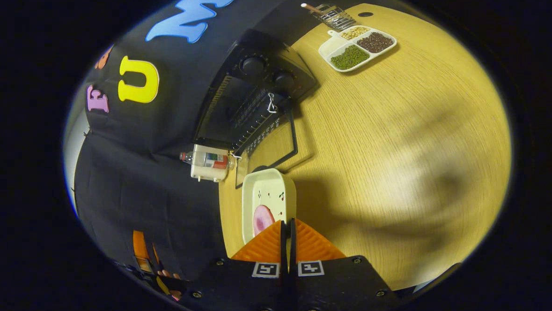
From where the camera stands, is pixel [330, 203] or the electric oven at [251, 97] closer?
pixel [330, 203]
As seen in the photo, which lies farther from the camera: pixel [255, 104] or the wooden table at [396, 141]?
pixel [255, 104]
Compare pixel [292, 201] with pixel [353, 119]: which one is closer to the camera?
pixel [292, 201]
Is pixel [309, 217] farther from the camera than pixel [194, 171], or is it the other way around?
pixel [194, 171]
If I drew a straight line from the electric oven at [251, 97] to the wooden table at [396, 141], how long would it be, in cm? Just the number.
35.4
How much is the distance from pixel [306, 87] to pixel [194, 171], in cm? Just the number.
57.0
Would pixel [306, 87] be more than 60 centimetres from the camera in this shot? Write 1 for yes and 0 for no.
0
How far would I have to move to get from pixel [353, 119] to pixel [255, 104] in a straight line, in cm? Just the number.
25.9
